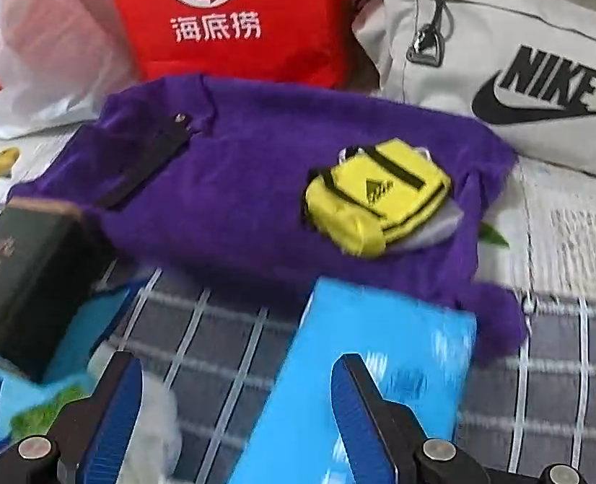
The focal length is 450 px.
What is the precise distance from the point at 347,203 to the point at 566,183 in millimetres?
216

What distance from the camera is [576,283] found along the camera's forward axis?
280 millimetres

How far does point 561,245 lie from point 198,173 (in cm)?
30.7

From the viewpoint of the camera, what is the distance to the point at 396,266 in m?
0.289

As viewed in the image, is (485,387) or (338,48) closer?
(485,387)

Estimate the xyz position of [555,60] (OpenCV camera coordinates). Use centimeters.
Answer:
(21.9, -14.8, 30.3)

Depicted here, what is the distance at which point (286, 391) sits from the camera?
0.194 m

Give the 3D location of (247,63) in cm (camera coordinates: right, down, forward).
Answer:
(-4.6, -17.8, 41.6)

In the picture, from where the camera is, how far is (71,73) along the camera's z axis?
0.415 m

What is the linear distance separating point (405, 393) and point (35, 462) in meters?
0.156

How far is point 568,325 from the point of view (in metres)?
0.246

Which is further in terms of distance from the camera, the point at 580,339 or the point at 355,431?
the point at 580,339

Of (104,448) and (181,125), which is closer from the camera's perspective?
(104,448)

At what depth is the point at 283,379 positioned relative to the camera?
0.198 meters

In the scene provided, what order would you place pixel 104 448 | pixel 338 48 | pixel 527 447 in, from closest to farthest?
pixel 104 448
pixel 527 447
pixel 338 48

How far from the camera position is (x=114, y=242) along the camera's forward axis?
0.998 feet

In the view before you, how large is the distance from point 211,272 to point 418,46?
0.853 ft

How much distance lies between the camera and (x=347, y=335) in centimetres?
20.8

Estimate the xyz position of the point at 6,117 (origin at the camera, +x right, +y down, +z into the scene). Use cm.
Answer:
(-33.9, -15.1, 42.8)

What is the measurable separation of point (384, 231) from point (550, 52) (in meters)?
0.218

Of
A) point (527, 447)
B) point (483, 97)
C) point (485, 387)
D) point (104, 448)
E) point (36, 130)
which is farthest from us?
point (36, 130)

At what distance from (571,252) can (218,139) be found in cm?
32.3

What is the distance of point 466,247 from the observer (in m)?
0.266
